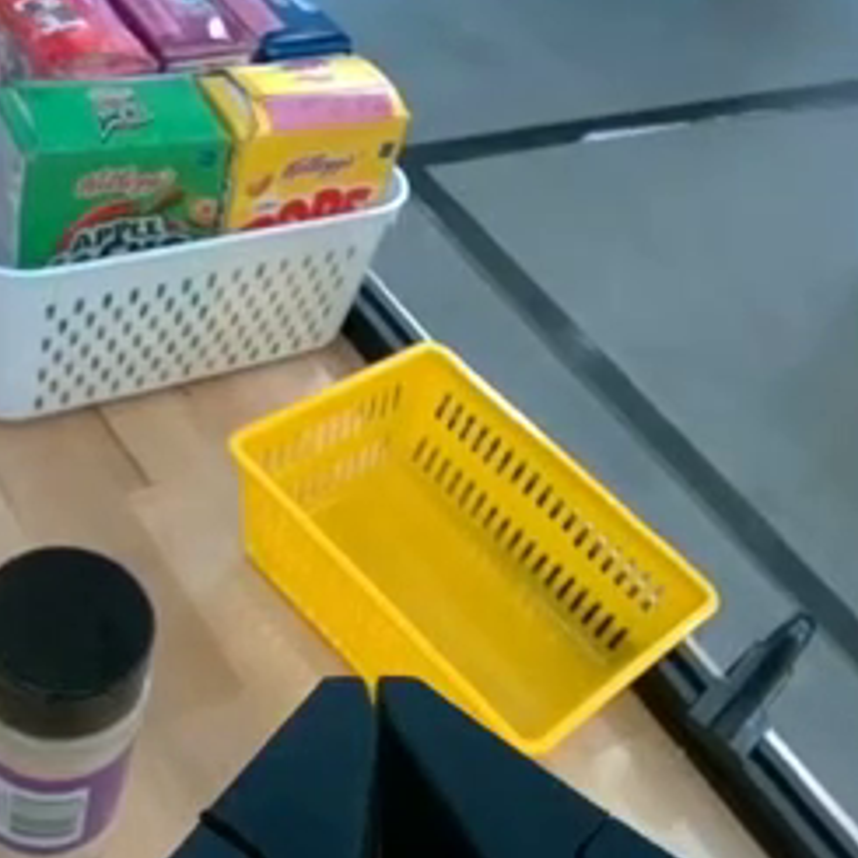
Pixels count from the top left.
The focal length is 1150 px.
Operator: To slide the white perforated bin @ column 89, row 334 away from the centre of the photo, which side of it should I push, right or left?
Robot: Right.
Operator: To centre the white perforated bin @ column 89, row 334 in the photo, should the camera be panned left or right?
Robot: Left.
